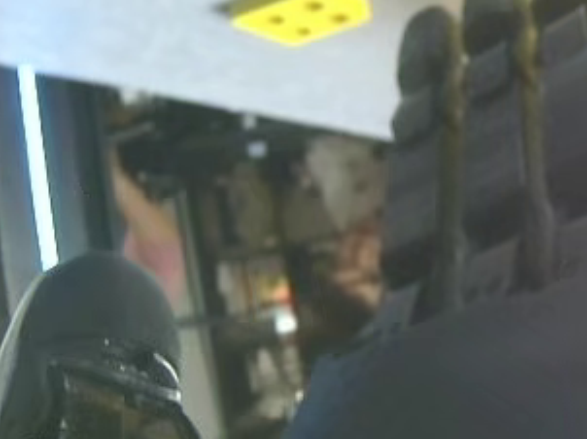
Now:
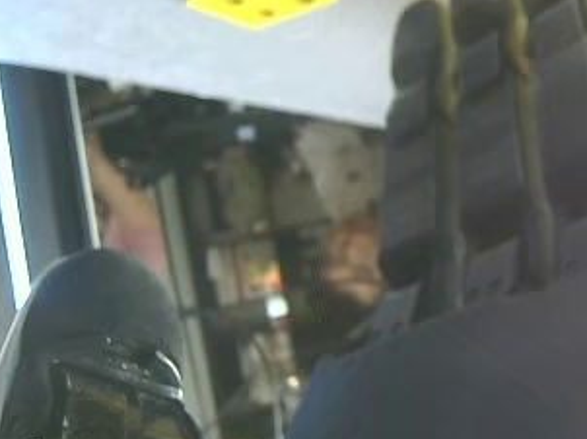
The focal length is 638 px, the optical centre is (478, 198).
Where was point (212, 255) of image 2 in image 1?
[223, 269]
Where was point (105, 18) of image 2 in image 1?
[155, 36]
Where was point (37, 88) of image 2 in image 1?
[71, 102]
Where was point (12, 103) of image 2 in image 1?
[47, 116]
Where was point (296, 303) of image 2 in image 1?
[304, 318]
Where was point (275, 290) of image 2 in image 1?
[284, 305]
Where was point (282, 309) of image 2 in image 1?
[291, 325]
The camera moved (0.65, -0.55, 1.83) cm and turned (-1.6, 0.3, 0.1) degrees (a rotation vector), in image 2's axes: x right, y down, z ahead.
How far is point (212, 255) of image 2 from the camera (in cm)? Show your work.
Match in image 1: (223, 269)
Lens distortion: small
Corrected for the turn = (223, 269) rotated by (1.6, -0.3, -0.1) degrees = (220, 252)
Parallax in x = 220 - 212 = 8 px, too small to triangulate
Depth ≈ 133.6 cm
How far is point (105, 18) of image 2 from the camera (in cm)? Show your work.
Match in image 1: (155, 36)
Lens distortion: small
Corrected for the turn = (155, 36) rotated by (1.6, -0.3, -0.1) degrees = (148, 17)
Parallax in x = 148 - 105 = 43 px
Pixels from centre = 148 - 478 = -330 px
Depth = (focal length × move right - pixels from centre × move ahead) / parallax = (638 × 0.65 - (-330) × 1.83) / 43 = (414.7 - (-603.9)) / 43 = 1018.6 / 43 = 23.7 cm
